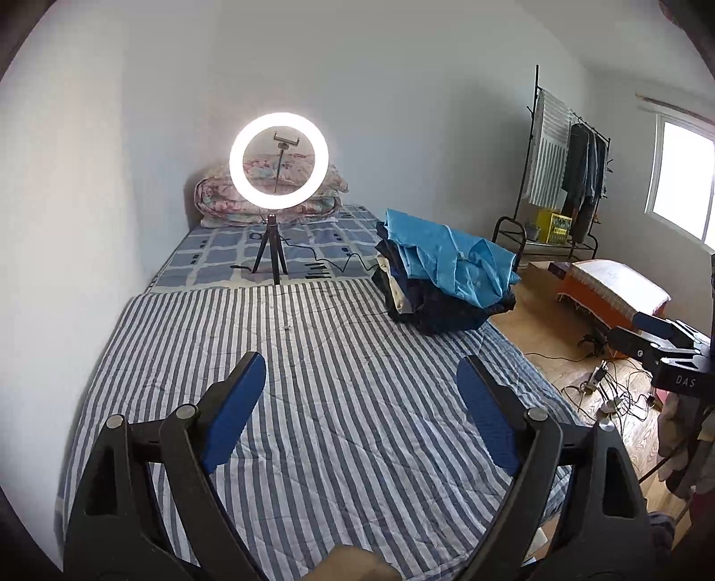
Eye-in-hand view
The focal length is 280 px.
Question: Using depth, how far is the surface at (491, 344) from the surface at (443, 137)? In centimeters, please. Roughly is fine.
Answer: That's roughly 163 centimeters.

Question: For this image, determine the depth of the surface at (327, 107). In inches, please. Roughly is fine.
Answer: The camera is 55 inches from the surface at (327, 107).

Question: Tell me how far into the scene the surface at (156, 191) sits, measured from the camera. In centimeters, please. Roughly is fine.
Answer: Somewhere near 76 centimeters.

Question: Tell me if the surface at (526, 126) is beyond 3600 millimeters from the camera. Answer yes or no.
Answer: no

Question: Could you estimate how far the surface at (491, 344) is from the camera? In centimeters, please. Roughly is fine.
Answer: Roughly 62 centimeters.

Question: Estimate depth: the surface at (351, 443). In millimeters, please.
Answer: I'd say 384 millimeters.

